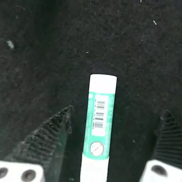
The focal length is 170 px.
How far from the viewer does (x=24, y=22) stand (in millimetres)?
153

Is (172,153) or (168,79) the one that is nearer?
(172,153)

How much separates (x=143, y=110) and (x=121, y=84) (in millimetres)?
27

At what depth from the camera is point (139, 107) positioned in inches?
5.57

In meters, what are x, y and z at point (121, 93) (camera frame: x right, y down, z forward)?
(0.025, 0.002, 0.143)

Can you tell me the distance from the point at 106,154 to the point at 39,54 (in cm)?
9.9

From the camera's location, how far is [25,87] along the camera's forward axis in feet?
0.494

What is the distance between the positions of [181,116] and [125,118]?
43 mm

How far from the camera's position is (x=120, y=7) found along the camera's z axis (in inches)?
5.67

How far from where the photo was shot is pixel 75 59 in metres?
0.147

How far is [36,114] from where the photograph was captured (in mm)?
149

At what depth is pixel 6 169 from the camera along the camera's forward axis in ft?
0.250

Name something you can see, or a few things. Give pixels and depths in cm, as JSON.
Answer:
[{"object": "glue stick", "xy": [99, 121], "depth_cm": 12.2}, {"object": "black bench", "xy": [24, 45], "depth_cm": 15.2}]

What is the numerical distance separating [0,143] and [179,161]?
141 mm

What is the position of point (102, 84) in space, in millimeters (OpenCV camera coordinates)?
(8, -4, 122)

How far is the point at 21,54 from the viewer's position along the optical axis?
15.1 centimetres

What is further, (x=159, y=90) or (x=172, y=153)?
(x=159, y=90)
